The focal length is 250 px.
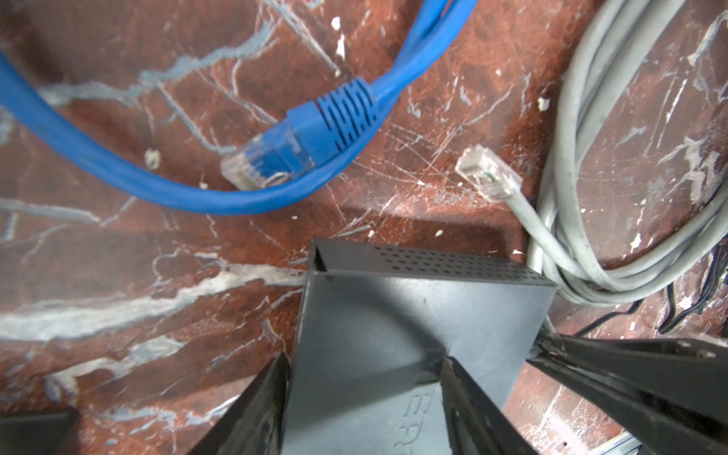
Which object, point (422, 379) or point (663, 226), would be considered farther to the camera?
point (663, 226)

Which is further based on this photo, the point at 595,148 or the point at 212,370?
the point at 595,148

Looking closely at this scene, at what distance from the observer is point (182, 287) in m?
0.080

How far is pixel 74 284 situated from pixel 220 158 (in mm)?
52

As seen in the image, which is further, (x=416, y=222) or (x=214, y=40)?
(x=416, y=222)

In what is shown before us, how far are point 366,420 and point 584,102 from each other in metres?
0.138

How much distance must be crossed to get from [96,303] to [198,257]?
2.9cm

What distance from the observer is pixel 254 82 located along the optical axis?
0.070 metres

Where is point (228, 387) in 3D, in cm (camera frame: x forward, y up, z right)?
(9.7, -5.7, -5.1)

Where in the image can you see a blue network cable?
(334, 114)

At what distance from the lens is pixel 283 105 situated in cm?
7.4

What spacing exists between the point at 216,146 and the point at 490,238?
0.113 metres

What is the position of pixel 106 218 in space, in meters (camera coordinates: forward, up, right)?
(0.069, 0.002, -0.069)

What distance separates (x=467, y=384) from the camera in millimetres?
77

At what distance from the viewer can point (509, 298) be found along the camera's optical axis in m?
0.094

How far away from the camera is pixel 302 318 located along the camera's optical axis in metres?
0.070

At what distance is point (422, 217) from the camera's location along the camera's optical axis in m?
0.102

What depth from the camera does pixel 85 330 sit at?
7.5 centimetres
